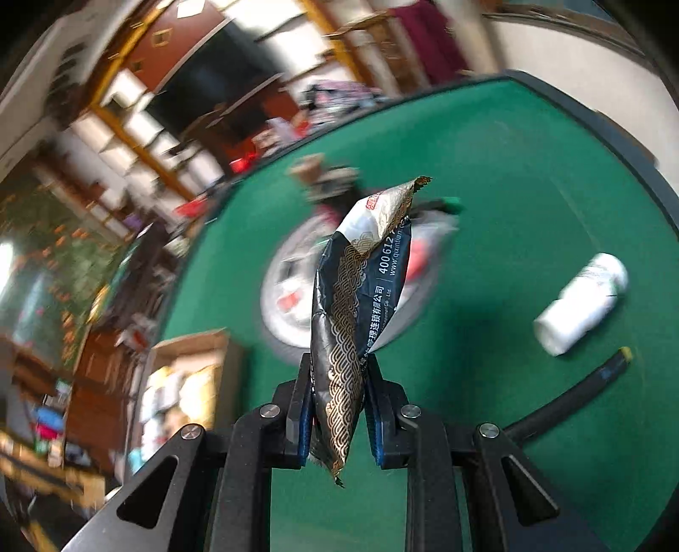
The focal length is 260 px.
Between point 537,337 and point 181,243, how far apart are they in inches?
128.64

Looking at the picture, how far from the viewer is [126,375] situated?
1.456m

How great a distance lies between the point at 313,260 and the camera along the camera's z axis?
12.01 inches

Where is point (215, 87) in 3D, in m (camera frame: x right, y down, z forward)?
(-0.966, -1.663, 1.449)

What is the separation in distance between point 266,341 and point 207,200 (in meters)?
2.540

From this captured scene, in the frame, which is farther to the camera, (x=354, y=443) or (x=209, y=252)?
(x=209, y=252)

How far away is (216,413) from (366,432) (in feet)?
0.474

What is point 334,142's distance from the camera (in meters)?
0.470

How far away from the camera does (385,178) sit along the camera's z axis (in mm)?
321

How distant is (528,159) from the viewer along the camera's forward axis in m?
0.214

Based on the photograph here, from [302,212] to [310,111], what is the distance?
1681 millimetres

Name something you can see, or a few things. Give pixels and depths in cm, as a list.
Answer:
- green counter (509, 191): 21.1 cm

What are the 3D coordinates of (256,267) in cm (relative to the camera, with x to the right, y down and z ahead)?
(-11.4, -3.8, 36.6)

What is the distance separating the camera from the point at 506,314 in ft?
0.544

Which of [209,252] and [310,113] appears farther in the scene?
[310,113]

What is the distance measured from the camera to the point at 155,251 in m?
1.531

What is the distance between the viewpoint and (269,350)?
10.65 inches

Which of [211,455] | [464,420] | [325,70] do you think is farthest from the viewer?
[325,70]
